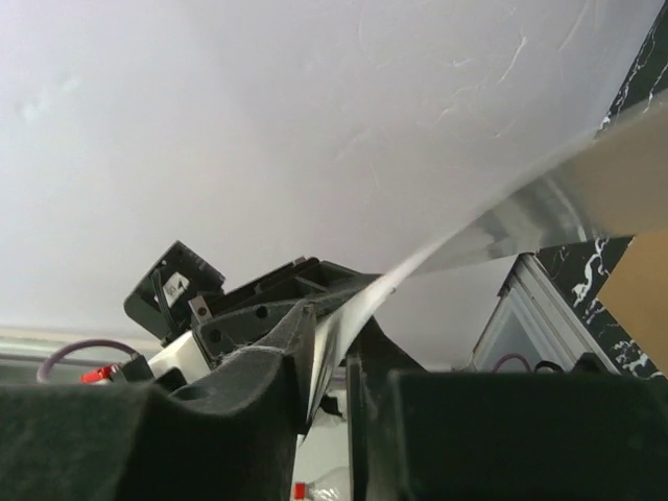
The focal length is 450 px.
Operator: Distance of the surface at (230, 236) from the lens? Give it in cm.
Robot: 66.7
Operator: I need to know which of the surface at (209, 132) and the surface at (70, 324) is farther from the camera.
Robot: surface at (70, 324)
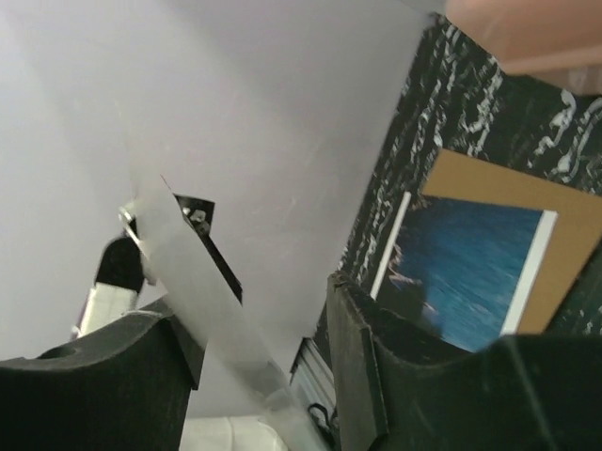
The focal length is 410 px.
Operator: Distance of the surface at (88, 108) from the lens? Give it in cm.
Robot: 69.7
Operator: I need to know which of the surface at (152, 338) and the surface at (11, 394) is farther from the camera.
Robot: surface at (152, 338)
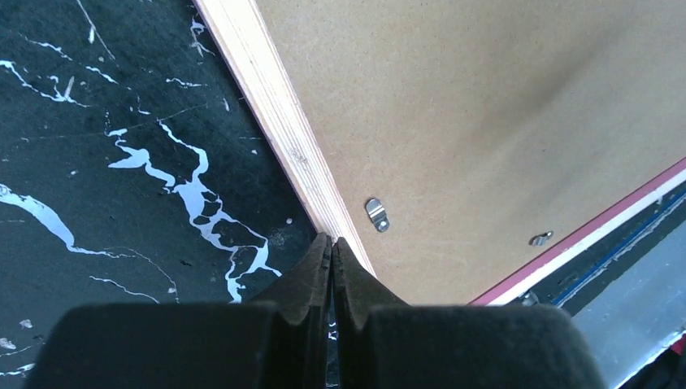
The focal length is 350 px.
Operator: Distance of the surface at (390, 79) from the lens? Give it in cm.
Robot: 14.2
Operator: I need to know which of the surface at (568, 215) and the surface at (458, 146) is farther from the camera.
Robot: surface at (568, 215)
